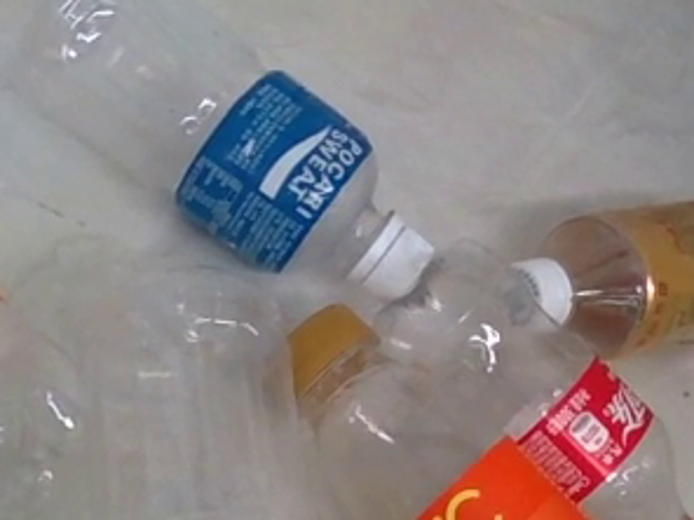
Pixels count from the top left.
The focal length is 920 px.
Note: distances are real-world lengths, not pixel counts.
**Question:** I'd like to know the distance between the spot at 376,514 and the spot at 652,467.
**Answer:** around 10.2 centimeters

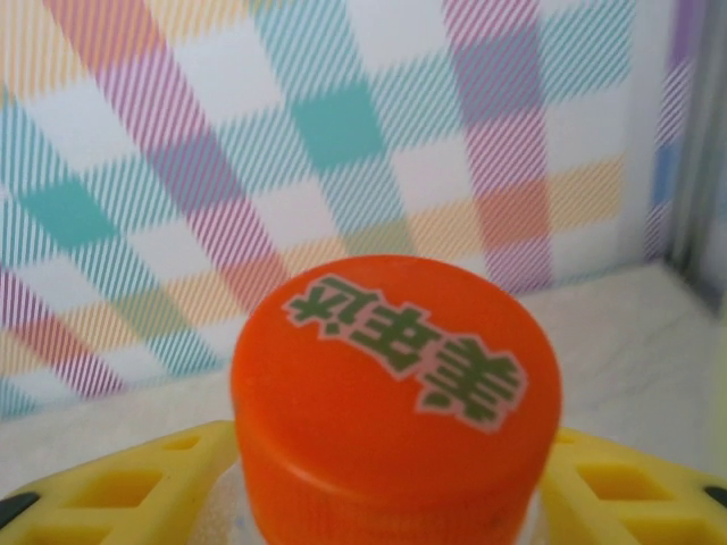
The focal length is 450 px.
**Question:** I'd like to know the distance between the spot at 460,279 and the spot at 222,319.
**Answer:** around 62.5 centimeters

